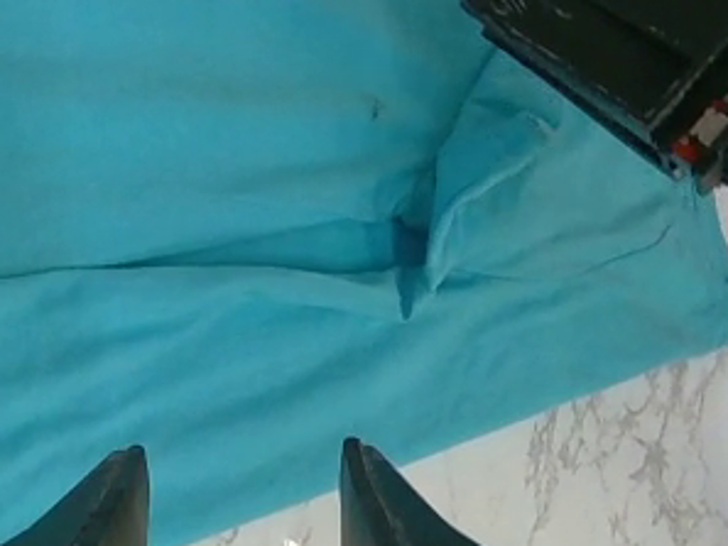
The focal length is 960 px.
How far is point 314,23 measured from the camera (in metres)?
0.369

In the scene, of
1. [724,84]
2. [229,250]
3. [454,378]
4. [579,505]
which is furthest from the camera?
[579,505]

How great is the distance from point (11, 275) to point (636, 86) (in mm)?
197

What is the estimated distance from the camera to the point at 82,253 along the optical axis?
0.306 meters

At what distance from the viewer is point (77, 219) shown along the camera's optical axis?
306 mm

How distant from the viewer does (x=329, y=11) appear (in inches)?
14.74

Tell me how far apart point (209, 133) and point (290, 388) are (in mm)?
98

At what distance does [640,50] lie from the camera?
0.299m

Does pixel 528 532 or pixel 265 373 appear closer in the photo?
pixel 265 373

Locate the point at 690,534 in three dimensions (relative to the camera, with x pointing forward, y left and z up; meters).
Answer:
(0.546, -0.179, -0.146)

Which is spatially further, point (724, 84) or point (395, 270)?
point (395, 270)

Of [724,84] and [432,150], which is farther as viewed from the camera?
[432,150]

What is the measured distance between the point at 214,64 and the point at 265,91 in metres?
0.023

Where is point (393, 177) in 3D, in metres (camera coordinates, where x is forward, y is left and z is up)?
(0.393, -0.011, 0.038)

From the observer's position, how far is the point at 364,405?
38.2 centimetres

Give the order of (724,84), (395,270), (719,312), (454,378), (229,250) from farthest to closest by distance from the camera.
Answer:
(719,312)
(454,378)
(395,270)
(229,250)
(724,84)

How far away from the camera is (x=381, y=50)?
39.0cm

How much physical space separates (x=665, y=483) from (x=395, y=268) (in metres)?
0.236

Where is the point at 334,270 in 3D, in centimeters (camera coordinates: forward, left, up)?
(37.4, 1.2, 0.1)

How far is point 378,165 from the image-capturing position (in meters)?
0.388

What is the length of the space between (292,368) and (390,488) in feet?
0.785

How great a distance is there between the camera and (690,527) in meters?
0.546
